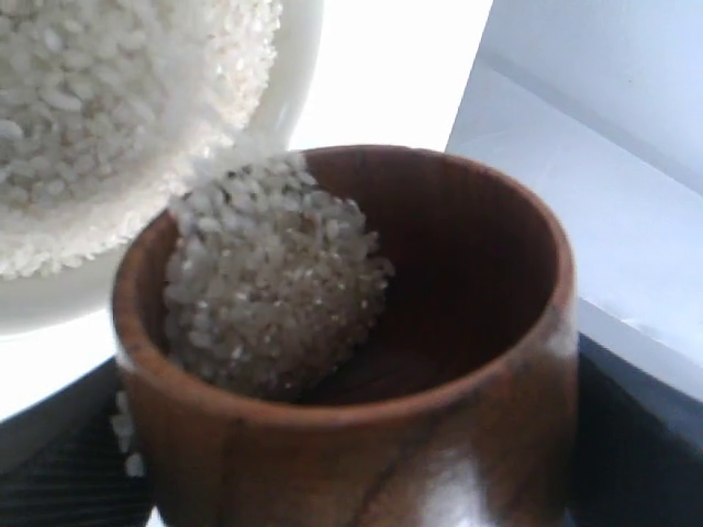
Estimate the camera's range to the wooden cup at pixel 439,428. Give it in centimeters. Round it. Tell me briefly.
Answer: Relative to the camera, the wooden cup at pixel 439,428 sits at a depth of 6cm.
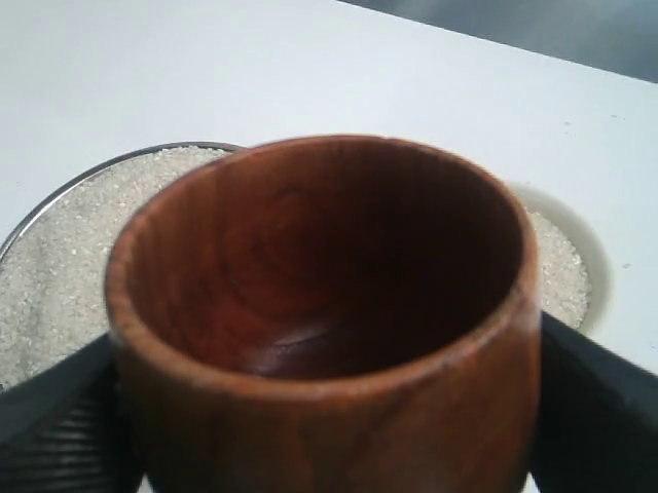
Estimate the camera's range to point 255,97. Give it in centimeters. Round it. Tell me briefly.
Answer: Relative to the camera, point 255,97 sits at a depth of 49cm.
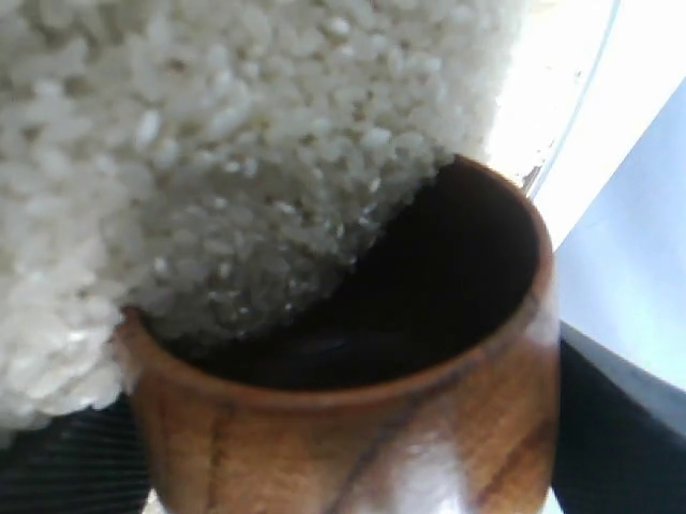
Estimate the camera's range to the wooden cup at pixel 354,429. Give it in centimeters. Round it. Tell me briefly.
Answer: Relative to the camera, the wooden cup at pixel 354,429 sits at a depth of 6cm.
